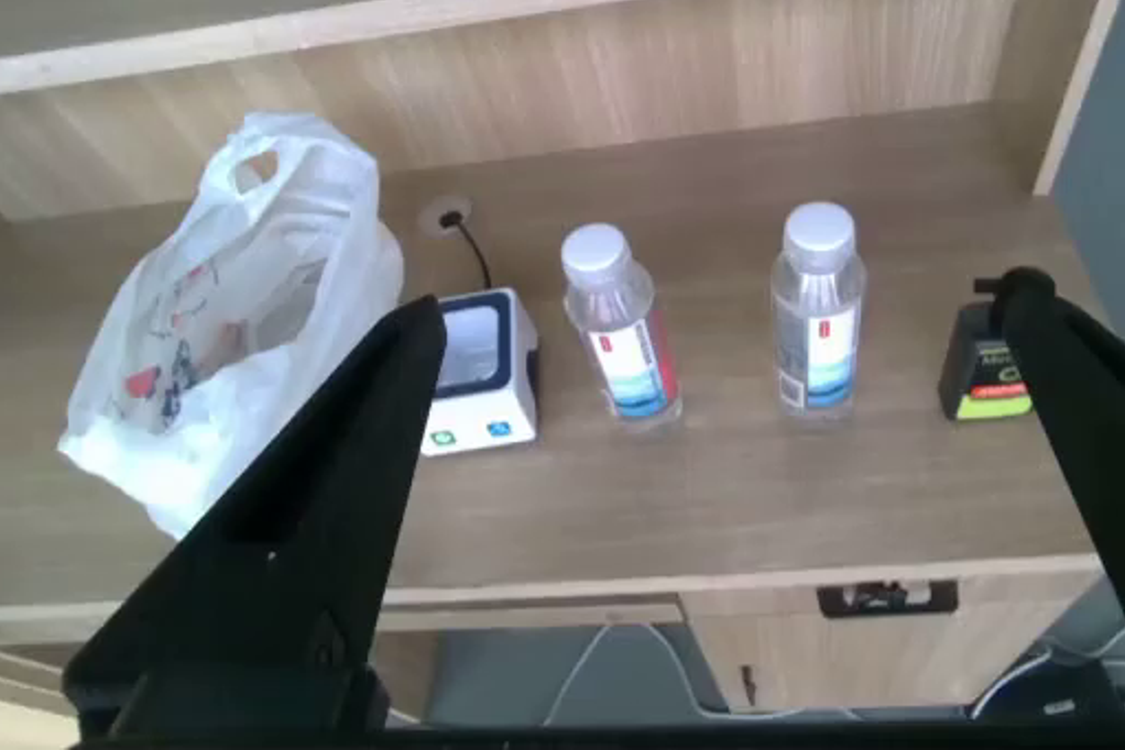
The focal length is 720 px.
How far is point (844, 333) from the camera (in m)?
0.43
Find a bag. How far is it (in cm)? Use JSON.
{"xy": [249, 302], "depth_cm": 58.7}
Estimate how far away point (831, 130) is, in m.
0.67
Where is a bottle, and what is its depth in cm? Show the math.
Pixel: (610, 309)
Edge pixels: (581, 336), (656, 317)
Apparent size = √((656 - 581)² + (336 - 317)²) = 77 px
Actual size ≈ 4.7 cm
Depth = focal length × actual size / apparent size = 720 × 4.7 / 77 = 43.9 cm
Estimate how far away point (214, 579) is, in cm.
7.1
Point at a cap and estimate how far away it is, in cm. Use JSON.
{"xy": [606, 256], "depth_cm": 40.4}
